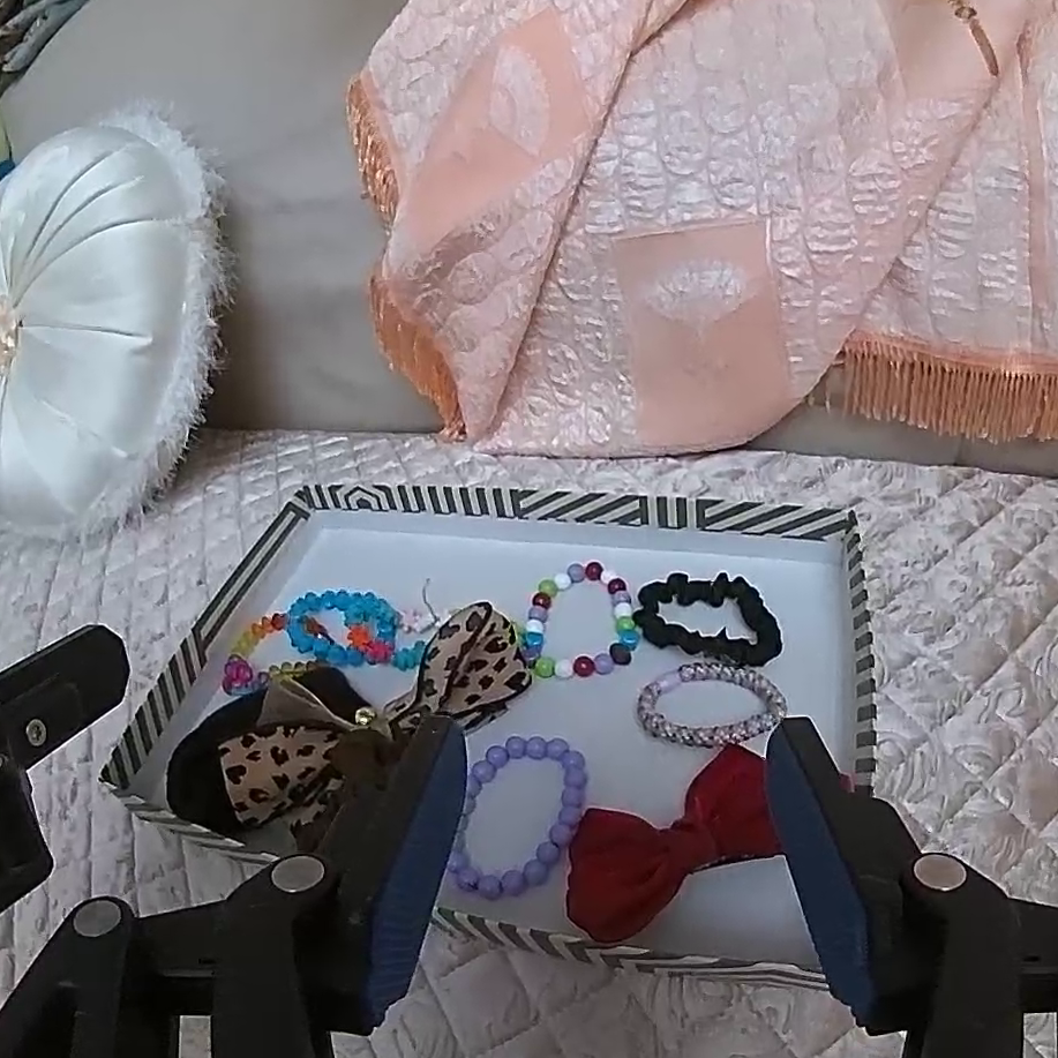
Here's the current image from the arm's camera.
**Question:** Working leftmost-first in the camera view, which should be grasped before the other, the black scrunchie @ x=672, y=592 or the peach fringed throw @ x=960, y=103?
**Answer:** the black scrunchie

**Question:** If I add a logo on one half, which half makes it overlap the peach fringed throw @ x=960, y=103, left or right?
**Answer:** right

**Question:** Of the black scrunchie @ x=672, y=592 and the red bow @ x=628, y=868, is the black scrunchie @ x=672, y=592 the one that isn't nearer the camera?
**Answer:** yes

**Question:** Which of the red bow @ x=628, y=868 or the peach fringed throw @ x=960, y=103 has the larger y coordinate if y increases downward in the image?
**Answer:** the red bow

